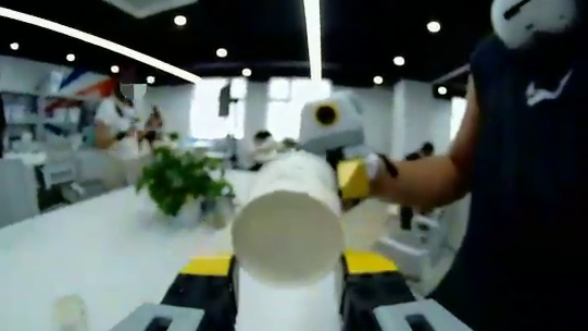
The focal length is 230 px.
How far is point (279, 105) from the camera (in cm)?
581.1
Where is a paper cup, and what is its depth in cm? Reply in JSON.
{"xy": [286, 230], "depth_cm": 10.3}
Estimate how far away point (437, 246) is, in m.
1.316
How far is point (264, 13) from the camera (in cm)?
303.3
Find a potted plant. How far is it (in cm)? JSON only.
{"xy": [180, 180], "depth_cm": 75.0}
